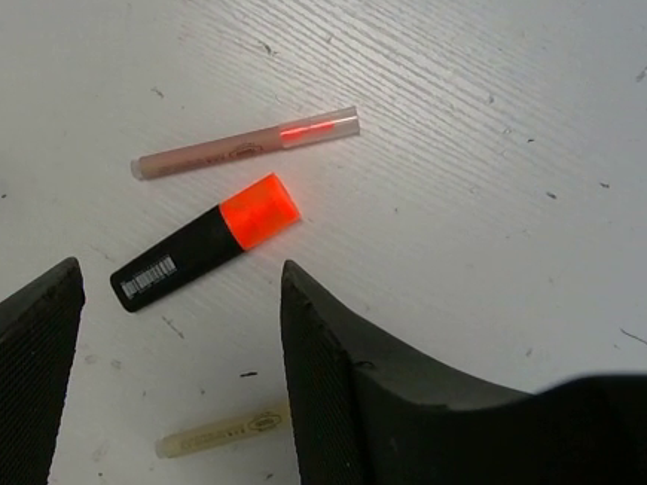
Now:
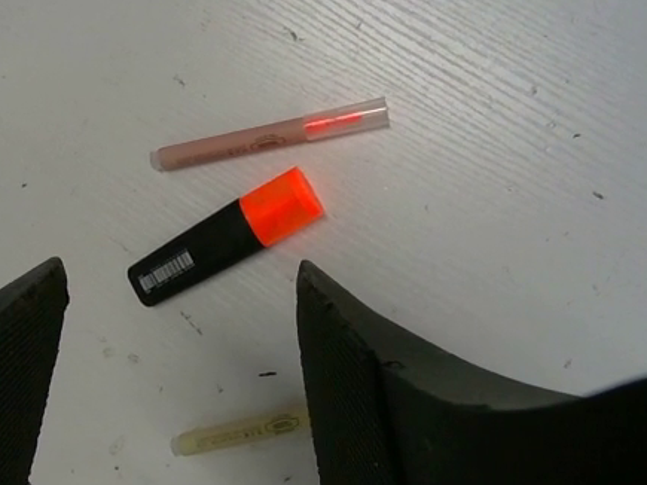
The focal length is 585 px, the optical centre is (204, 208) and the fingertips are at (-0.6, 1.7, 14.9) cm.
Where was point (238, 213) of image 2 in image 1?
[219, 218]
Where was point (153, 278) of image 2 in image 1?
[136, 284]
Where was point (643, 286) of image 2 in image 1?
[593, 278]
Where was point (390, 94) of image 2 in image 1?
[360, 103]
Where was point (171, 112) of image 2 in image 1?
[150, 122]
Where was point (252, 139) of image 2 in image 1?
[230, 147]
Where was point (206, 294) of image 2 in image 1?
[187, 298]
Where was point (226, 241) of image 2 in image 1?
[207, 246]
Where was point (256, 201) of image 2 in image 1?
[236, 207]
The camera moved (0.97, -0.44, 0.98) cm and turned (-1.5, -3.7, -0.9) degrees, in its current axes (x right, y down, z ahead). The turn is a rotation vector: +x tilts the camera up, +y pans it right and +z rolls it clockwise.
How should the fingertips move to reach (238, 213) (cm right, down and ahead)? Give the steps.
In image 1: (219, 218)
Lens distortion: small
Corrected for the turn = (219, 218) rotated by (1.5, 3.7, 0.9) degrees = (257, 203)
Disparity in x = 257 - 238 = 19 px
Pixels from centre = 257 - 204 = 53 px
Depth = (focal length × move right - pixels from centre × move ahead) / disparity = (585 × 0.97 - 53 × 0.98) / 19 = (567.45 - 51.94) / 19 = 515.51 / 19 = 27.1 cm
Right of the camera = (x - centre x) × depth / focal length = (238 - 204) × 27.1 / 585 = 1.6 cm
Down from the camera = (y - centre y) × depth / focal length = (213 - 208) × 27.1 / 585 = 0.2 cm
From the fingertips = (right, down, depth) - fingertips = (1.6, 0.2, 27.1) - (-0.6, 1.7, 14.9) = (2.2, -1.5, 12.2) cm
Between the fingers? no
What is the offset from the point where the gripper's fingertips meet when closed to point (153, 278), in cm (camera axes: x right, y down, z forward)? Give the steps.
In image 1: (136, 284)
Lens distortion: small
Corrected for the turn = (136, 284) rotated by (1.5, 3.7, 0.9) degrees = (173, 267)
Disparity in x = 173 - 153 = 20 px
Pixels from centre = 173 - 204 = -31 px
Depth = (focal length × move right - pixels from centre × move ahead) / disparity = (585 × 0.97 - (-31) × 0.98) / 20 = (567.45 - (-30.38)) / 20 = 597.83 / 20 = 29.9 cm
Right of the camera = (x - centre x) × depth / focal length = (153 - 204) × 29.9 / 585 = -2.6 cm
Down from the camera = (y - centre y) × depth / focal length = (278 - 208) × 29.9 / 585 = 3.6 cm
From the fingertips = (right, down, depth) - fingertips = (-2.6, 3.6, 29.9) - (-0.6, 1.7, 14.9) = (-2.0, 1.9, 15.0) cm
Between the fingers? no
